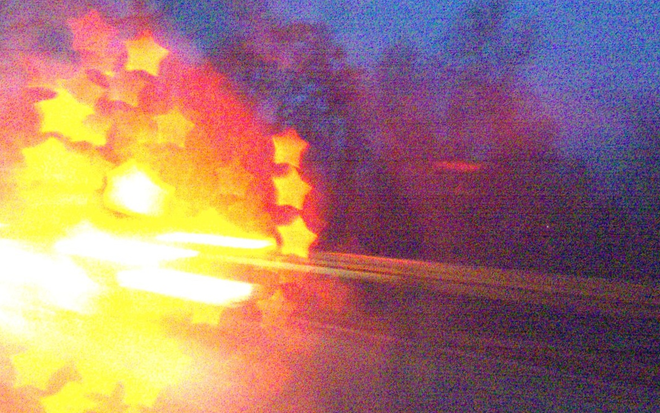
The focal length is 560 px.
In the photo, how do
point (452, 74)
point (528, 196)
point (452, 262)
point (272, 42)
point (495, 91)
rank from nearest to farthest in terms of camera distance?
point (272, 42), point (452, 262), point (528, 196), point (495, 91), point (452, 74)

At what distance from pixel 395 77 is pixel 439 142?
8.19 m

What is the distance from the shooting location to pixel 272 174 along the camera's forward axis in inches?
2037

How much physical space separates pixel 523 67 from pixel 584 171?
2511 cm

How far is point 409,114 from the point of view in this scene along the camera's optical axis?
4964 centimetres

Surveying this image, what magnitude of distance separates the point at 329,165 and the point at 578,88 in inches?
870

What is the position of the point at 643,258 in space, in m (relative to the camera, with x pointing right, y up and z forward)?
(14.60, -2.31, 26.29)

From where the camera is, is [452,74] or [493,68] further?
[452,74]

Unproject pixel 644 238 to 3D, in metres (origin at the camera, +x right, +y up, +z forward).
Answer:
(14.83, -1.43, 26.57)

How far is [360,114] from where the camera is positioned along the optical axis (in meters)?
47.6

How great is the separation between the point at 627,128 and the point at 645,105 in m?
16.4

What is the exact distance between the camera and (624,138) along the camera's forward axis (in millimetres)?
44181

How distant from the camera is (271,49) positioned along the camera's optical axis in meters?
2.21

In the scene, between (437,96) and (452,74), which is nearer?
(437,96)

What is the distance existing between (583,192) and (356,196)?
101ft

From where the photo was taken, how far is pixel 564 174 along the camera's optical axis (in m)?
61.1

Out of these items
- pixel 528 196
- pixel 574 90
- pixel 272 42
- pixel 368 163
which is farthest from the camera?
pixel 368 163

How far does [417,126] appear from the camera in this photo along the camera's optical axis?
5142cm

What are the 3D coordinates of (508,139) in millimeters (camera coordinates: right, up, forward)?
(12842, 4657, 39963)

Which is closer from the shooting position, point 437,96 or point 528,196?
point 528,196

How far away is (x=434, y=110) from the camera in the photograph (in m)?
45.2

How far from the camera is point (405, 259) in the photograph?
21.4ft

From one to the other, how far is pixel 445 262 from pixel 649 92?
25498mm
